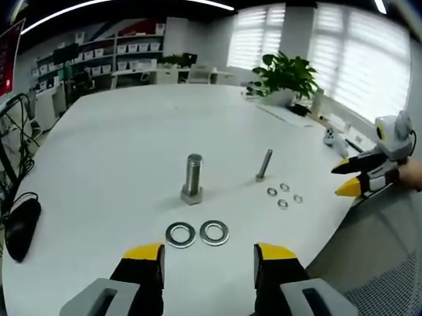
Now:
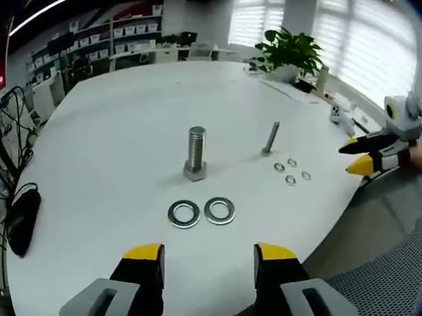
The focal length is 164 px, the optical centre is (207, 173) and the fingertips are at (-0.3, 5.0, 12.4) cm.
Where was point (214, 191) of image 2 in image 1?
[209, 214]
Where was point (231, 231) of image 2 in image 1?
[225, 251]
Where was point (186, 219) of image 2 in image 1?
[183, 239]
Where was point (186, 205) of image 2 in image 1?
[183, 226]
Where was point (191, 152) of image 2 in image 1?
[188, 178]
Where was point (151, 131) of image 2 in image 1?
[151, 154]
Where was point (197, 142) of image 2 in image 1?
[194, 169]
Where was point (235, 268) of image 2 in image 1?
[230, 283]
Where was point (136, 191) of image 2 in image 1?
[135, 211]
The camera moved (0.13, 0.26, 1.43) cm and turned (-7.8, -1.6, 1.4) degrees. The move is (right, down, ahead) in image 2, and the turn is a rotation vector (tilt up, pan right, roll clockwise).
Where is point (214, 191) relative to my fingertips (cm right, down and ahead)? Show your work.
In image 1: (209, 214)
Lens distortion: small
Without the rotation = (209, 214) rotated by (7.8, 1.6, -1.4) degrees = (214, 191)
Shift in x = 214 - 214 = 0 px, too small to triangulate
Depth by eye ~ 20.8 cm
Right of the camera = (x - centre x) * depth / focal length = (214 - 207) * 20.8 / 164 = 0.9 cm
Down from the camera = (y - centre y) * depth / focal length = (191 - 173) * 20.8 / 164 = 2.3 cm
From the fingertips = (right, down, depth) - fingertips = (0.9, 2.3, 20.8) - (-0.3, 5.0, 12.4) = (1.2, -2.7, 8.4) cm
Would the fingertips close on that exact spot? no
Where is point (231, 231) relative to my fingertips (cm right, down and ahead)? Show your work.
In image 1: (225, 251)
Lens distortion: small
Without the rotation = (225, 251) rotated by (7.8, 1.6, -1.4) degrees = (230, 225)
Shift in y = 225 - 231 = -6 px, too small to triangulate
Depth by eye ~ 17.1 cm
Right of the camera ~ 2.7 cm
Down from the camera ~ 6.4 cm
From the fingertips = (right, down, depth) - fingertips = (2.7, 6.4, 17.1) - (-0.3, 5.0, 12.4) = (3.0, 1.4, 4.7) cm
Would the fingertips close on that exact spot? no
